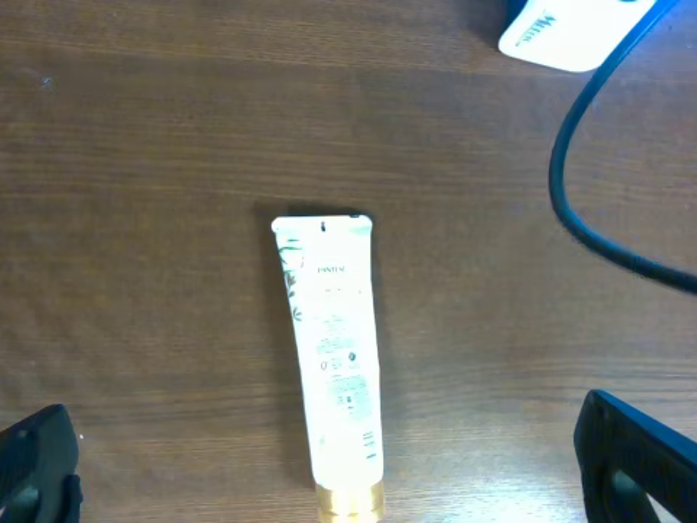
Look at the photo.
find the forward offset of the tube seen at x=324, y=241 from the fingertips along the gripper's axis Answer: ~9.5 inches.
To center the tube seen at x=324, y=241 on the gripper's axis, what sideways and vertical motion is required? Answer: Right by 0.3 inches, down by 2.5 inches.
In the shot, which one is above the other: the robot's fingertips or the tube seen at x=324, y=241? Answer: The tube seen at x=324, y=241.
